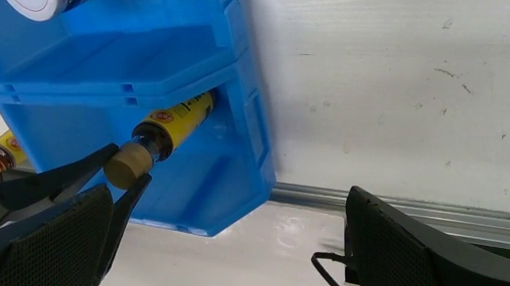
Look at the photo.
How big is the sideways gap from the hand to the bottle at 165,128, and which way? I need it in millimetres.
left: 58mm
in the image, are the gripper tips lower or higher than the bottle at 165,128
lower
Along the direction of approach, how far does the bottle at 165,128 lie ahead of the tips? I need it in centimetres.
13.1cm
